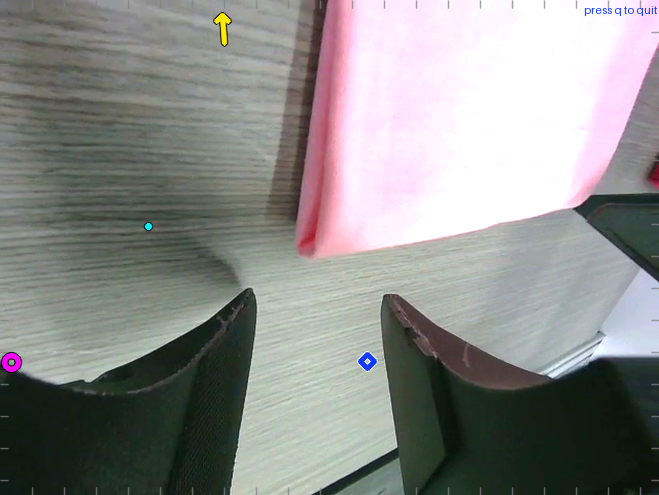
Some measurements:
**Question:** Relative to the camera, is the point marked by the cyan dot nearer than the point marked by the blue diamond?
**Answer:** Yes.

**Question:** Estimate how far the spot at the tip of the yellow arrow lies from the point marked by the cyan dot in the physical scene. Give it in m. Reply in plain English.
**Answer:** ~0.062 m

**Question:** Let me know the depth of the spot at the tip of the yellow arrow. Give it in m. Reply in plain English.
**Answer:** 0.103 m from the camera.

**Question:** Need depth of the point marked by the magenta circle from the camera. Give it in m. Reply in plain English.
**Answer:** I'd estimate 0.116 m.

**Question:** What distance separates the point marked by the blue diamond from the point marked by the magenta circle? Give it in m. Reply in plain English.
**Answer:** approx 0.174 m

